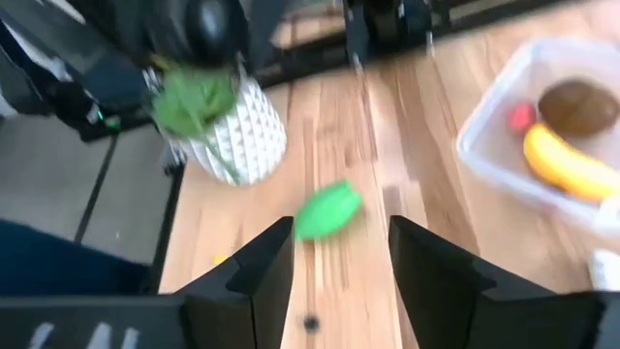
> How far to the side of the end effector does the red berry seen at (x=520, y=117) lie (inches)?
Probably 8.4 in to the right.
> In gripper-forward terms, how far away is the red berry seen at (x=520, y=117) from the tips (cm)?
Around 24.7 cm forward.
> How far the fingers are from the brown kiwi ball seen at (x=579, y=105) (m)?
About 0.321 m.
